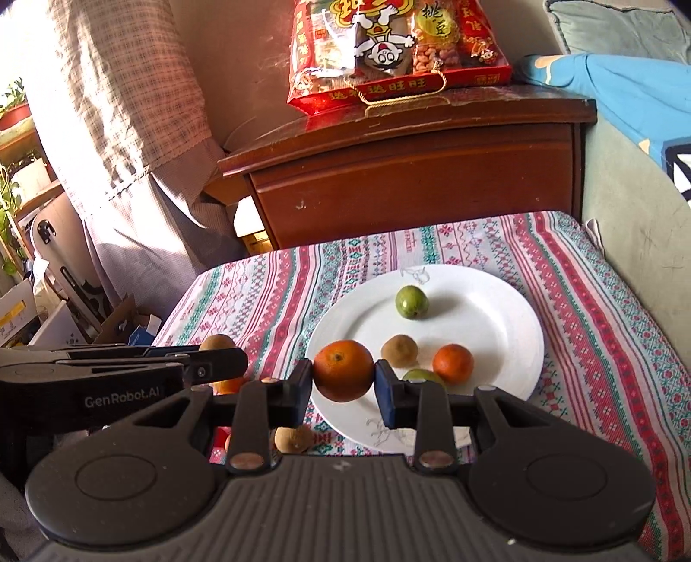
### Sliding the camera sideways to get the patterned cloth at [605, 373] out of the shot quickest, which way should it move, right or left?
left

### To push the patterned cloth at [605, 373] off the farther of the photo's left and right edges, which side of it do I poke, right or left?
right

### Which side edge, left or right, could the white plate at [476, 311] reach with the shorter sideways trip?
right

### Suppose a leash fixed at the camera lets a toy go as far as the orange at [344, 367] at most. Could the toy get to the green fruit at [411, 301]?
no

